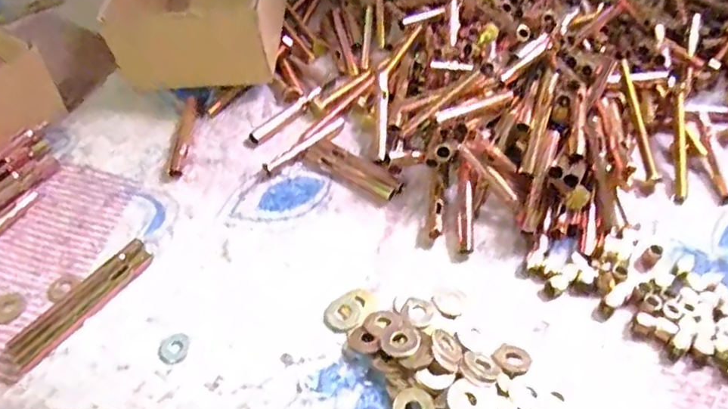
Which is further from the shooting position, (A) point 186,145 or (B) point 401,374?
(A) point 186,145

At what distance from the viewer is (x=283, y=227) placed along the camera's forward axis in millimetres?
434

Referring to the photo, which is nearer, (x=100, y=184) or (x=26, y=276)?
(x=26, y=276)

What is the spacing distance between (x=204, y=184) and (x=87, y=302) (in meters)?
0.13

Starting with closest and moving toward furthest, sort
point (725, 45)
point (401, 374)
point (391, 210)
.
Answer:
point (401, 374)
point (391, 210)
point (725, 45)

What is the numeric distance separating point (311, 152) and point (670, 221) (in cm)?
29.5

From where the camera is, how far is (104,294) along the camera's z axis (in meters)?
0.39

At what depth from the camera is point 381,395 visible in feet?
1.14

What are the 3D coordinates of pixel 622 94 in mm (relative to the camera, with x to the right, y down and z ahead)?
(217, -93, 471)

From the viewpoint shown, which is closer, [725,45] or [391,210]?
[391,210]

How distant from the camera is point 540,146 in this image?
0.44 metres

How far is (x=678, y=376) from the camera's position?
0.36 m

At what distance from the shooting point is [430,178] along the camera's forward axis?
0.47 m

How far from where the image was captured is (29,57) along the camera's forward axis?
441 millimetres

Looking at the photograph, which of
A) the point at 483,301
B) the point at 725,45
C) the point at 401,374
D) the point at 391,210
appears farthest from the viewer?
the point at 725,45

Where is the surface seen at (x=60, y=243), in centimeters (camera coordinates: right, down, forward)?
(-22.1, 2.9, 41.5)

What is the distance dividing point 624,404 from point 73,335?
0.35 meters

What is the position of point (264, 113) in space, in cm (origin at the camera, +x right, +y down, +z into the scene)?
(-8.7, -8.1, 49.9)

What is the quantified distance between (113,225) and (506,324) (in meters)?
0.30

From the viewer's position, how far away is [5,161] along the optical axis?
0.43 metres

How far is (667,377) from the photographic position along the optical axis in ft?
1.17

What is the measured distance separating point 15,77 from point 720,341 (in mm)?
540

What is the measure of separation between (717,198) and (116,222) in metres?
0.48
